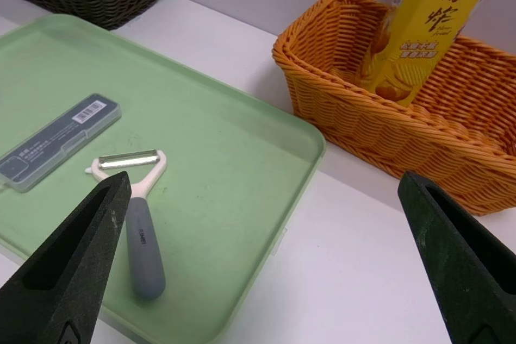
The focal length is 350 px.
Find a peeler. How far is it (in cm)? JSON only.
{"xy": [143, 217], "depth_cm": 27.3}
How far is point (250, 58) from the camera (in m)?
0.46
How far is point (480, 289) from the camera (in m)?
0.07
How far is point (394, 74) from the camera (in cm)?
33.7
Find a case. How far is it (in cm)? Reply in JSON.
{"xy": [56, 141], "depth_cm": 31.0}
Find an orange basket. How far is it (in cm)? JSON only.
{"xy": [426, 141], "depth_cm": 29.2}
